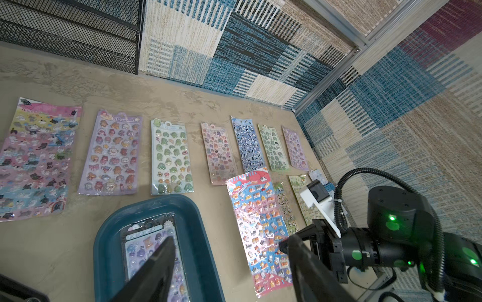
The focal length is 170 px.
In the real scene, the lilac sticker sheet at <145, 243> and the pink cat sticker sheet at <36, 159> are separated by 0.239 m, point to point.
A grasp on the multicolour sticker sheet at <258, 229> requires a jaw opening of about 0.097 m.
distance from the purple sticker sheet at <110, 154> to the multicolour sticker sheet at <258, 229> is roughly 0.350 m
The lilac sticker sheet at <145, 243> lies at roughly 0.320 m from the camera.
